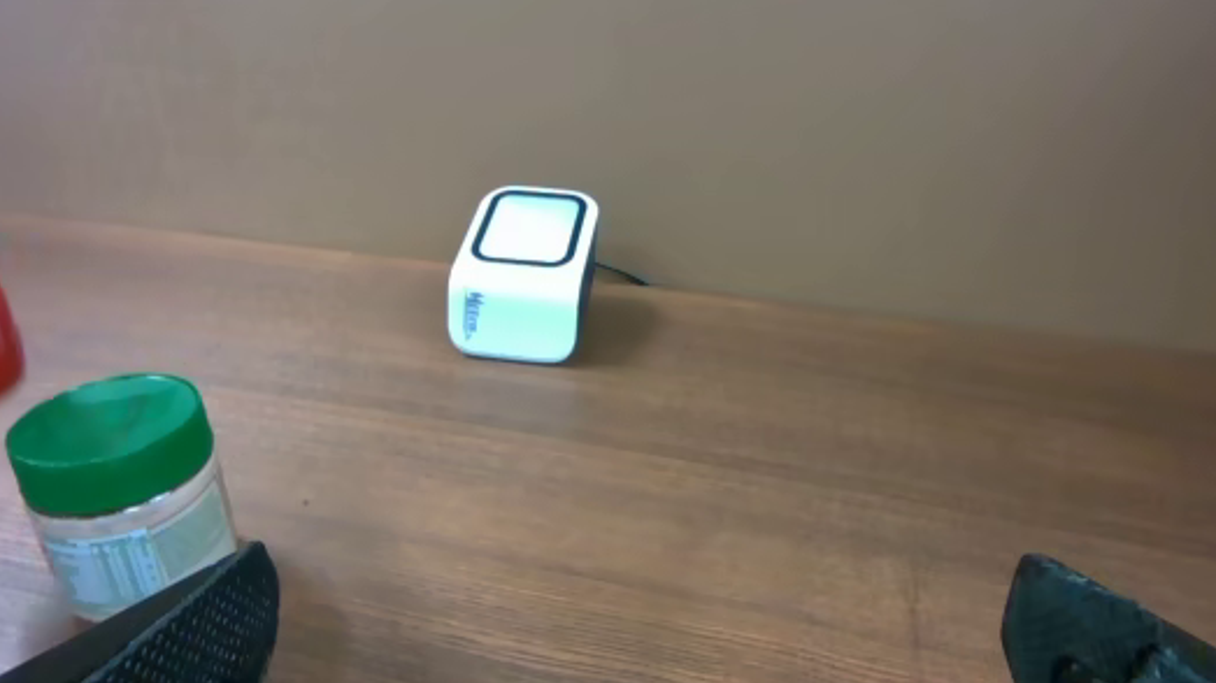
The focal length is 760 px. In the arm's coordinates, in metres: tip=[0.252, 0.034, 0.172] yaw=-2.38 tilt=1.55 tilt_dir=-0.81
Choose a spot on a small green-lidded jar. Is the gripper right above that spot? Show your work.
Small green-lidded jar: at (115, 463)
Where the gripper would land: below the image
Offset right in the image ≈ -0.182 m
Offset up in the image ≈ 0.144 m
Image right, in the arm's axes = (cos(yaw), sin(yaw)) = (cos(-2.38), sin(-2.38)) = (-0.724, -0.690)
Image up, in the arm's axes = (-sin(yaw), cos(yaw)) = (0.690, -0.724)
Move = offset right · image right + offset up · image up = -0.182 · (-0.724, -0.690) + 0.144 · (0.690, -0.724) = (0.231, 0.021) m
Goal = tip + move = (0.252, 0.034) + (0.231, 0.021) = (0.483, 0.055) m
Length of the move = √(0.231² + 0.021²) = 0.232 m
Lined up (within 0.02 m)? 0.232 ≥ 0.02, so no
